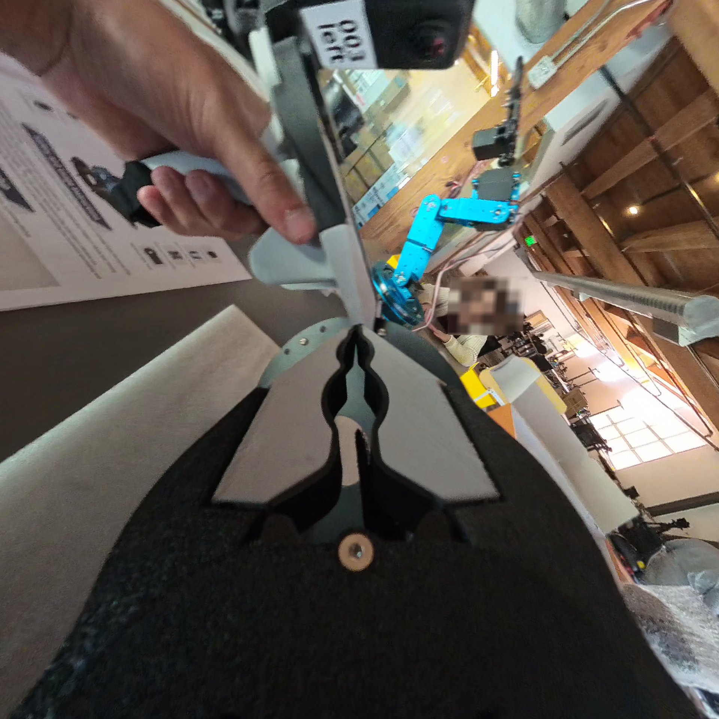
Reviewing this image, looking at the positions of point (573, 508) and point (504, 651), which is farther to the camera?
point (573, 508)

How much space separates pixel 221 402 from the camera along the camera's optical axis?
22.5cm

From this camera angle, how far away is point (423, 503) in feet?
0.21

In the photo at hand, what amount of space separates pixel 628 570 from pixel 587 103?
439.1 cm

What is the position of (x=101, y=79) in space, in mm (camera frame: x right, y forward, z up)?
(-110, 129, 120)

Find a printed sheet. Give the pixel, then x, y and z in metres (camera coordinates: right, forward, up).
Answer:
(77, 194), at (-0.216, 0.231, 0.126)

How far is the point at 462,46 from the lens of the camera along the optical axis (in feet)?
0.51

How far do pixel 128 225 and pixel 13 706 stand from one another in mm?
284

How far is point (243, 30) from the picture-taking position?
14.9 cm

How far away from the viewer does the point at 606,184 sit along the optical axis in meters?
4.70

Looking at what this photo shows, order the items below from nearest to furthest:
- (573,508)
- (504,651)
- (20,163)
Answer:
(504,651), (573,508), (20,163)

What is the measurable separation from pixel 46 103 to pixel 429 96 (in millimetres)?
4628

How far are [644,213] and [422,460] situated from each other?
7057 millimetres

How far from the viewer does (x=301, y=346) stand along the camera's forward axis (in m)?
0.20

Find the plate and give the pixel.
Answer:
(299, 348)

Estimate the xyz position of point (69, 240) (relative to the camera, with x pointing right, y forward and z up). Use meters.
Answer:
(-0.201, 0.209, 0.082)

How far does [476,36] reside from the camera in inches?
130.43

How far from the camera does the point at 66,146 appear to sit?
24.3 centimetres

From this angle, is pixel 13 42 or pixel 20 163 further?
pixel 20 163
